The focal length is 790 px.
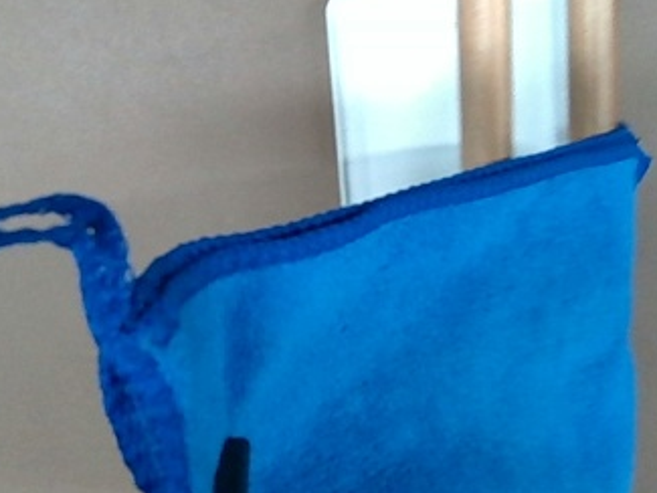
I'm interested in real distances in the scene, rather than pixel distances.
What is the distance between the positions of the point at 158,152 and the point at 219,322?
0.711 feet

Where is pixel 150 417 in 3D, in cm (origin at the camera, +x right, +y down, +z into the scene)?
(-2.7, 2.6, 11.9)

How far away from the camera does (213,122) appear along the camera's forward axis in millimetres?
355

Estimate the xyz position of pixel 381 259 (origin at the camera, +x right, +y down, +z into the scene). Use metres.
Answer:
(0.012, 0.003, 0.190)

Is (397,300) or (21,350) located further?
(21,350)

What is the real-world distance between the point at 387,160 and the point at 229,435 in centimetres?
21.8

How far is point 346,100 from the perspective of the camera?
1.149 feet

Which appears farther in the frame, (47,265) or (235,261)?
(47,265)

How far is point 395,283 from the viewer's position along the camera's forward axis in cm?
19.3

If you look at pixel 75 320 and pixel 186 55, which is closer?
pixel 186 55

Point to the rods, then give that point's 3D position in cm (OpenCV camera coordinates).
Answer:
(486,49), at (4.3, -5.5, 22.1)

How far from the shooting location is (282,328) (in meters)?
0.17

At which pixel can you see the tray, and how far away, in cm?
(401, 79), 35.0 cm

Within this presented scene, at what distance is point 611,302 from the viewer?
23.7cm

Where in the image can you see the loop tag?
(15,231)

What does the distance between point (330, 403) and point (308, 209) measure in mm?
191

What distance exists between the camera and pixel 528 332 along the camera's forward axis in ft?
0.74

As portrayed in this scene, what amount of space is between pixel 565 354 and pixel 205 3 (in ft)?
0.71

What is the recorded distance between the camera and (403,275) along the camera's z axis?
195mm

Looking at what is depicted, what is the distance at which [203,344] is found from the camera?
0.477ft
